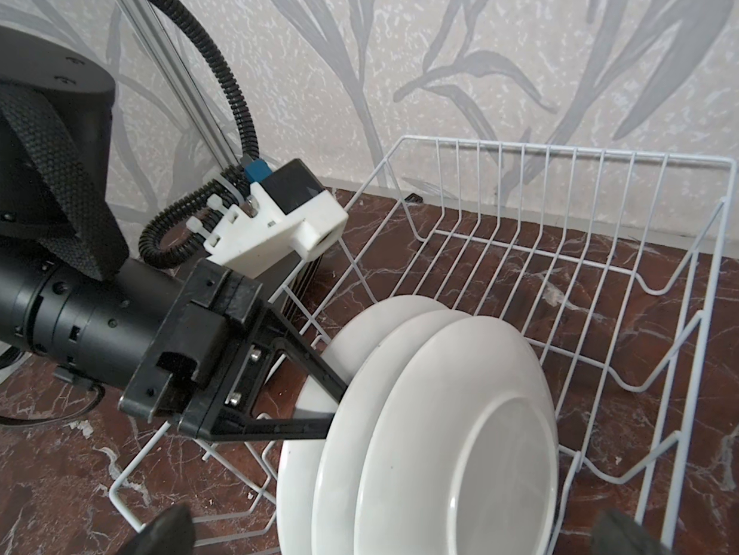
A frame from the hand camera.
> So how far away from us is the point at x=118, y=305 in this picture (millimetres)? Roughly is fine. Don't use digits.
One hundred eighty-two millimetres.
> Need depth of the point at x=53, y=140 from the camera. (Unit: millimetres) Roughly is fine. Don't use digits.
One hundred forty-six millimetres.
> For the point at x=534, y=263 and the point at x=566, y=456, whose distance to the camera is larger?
The point at x=534, y=263.
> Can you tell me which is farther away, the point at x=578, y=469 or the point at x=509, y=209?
The point at x=509, y=209.
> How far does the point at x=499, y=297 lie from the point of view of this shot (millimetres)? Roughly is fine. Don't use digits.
Four hundred fifty-two millimetres.
